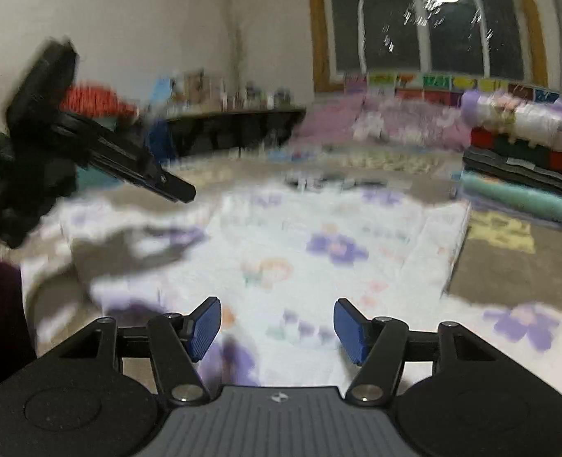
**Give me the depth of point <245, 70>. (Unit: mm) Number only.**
2281

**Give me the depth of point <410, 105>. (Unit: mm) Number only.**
1493

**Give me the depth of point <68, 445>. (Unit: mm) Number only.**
31

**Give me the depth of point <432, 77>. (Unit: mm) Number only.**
1473

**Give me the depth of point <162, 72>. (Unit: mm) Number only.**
1792

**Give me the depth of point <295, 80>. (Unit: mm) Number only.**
2063

